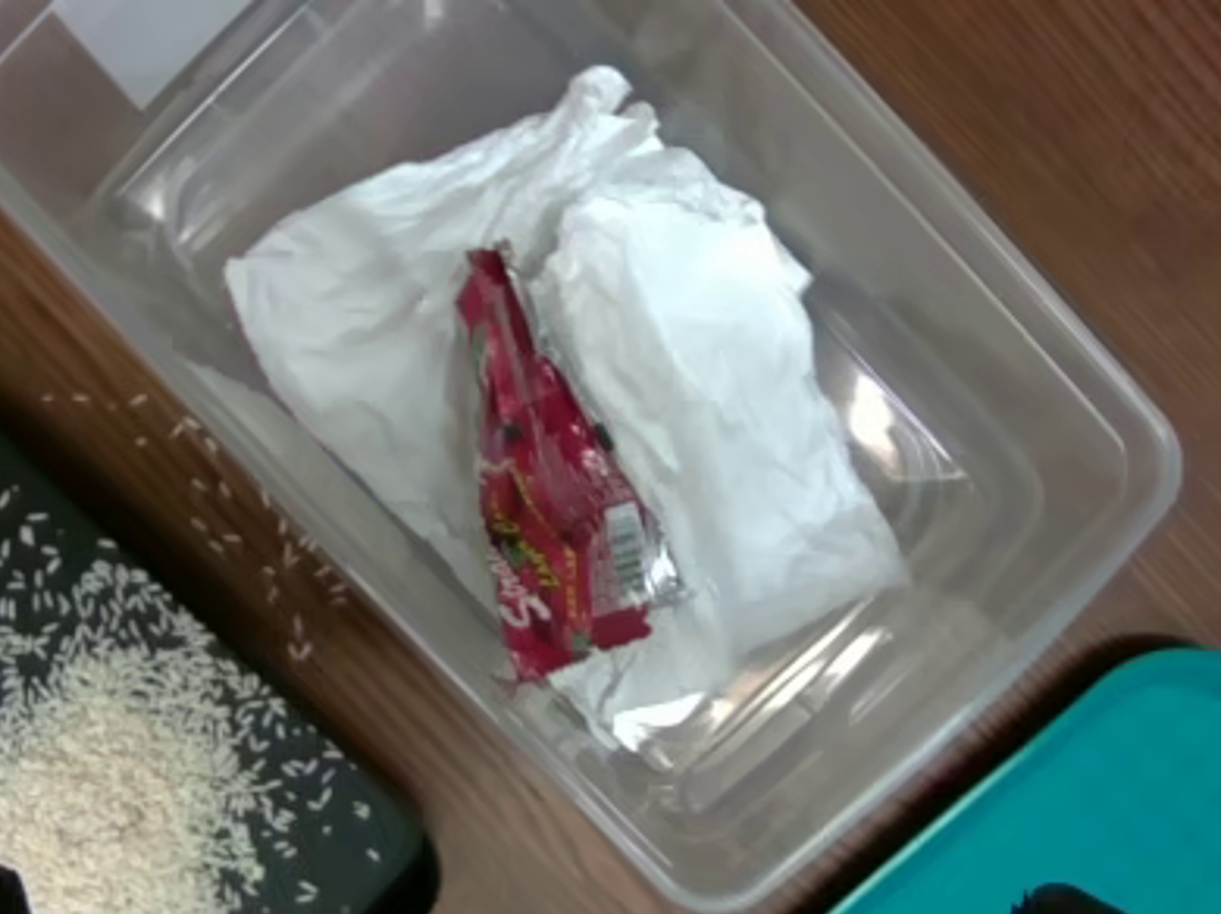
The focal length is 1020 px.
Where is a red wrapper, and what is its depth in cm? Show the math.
Location: (574, 543)
Edge pixels: (500, 251), (599, 649)
Apparent size = sqrt((599 - 500)^2 + (649 - 251)^2) = 410 px
True size: about 12.8 cm
Depth = focal length * true size / apparent size = 1020 * 12.8 / 410 = 31.8 cm
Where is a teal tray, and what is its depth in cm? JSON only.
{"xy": [1188, 802], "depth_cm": 37.6}
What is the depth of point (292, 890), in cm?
36.9
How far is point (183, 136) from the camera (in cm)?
35.7
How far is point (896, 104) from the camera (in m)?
0.370
